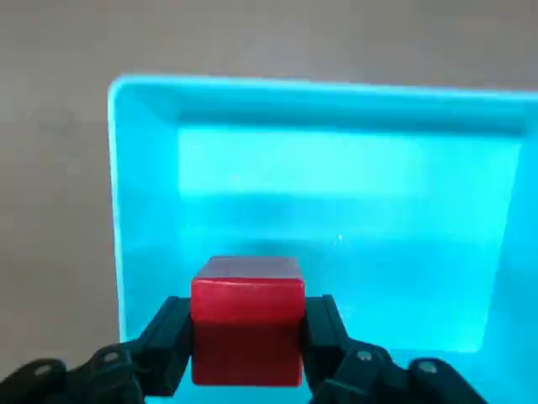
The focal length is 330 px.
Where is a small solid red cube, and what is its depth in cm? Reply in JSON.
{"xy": [247, 319], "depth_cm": 12.3}
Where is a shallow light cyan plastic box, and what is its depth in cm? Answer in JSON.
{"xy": [143, 210], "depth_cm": 23.1}
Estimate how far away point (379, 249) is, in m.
0.300
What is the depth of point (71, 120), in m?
0.281
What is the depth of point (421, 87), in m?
0.273
